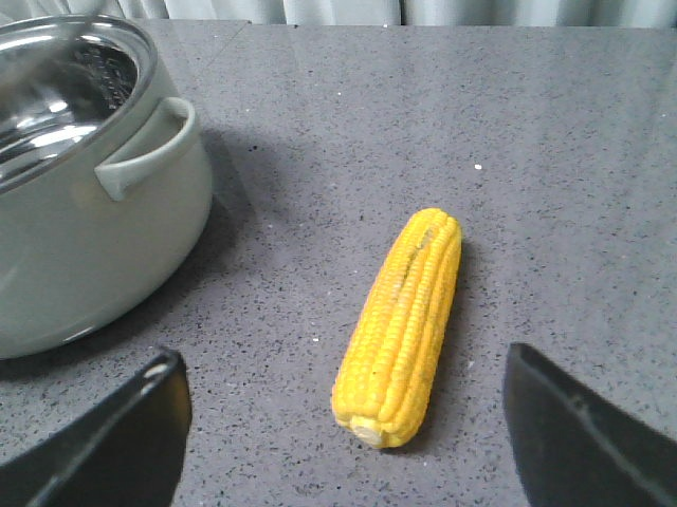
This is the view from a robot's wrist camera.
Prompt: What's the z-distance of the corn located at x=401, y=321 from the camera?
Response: 27.5 centimetres

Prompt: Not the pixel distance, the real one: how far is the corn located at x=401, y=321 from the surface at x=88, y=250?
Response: 18.4 centimetres

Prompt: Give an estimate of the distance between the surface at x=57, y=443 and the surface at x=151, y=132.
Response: 26.8 centimetres

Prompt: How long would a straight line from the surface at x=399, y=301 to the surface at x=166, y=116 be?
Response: 18.3 centimetres

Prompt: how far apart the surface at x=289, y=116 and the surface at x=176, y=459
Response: 46.0 centimetres

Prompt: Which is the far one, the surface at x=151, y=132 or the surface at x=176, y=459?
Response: The surface at x=151, y=132

